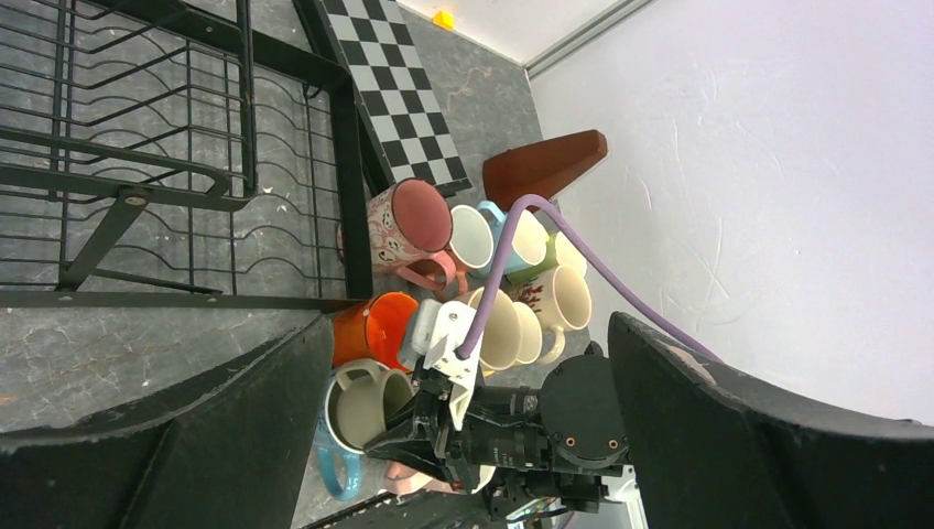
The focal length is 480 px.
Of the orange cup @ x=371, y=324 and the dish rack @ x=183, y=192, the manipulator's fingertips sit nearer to the dish rack.
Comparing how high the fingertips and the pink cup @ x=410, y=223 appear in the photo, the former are lower.
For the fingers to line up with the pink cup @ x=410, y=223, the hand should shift 6.4 cm to the left.
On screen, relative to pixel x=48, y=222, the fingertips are lower.
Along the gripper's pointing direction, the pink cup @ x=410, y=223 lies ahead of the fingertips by 27.6 cm.
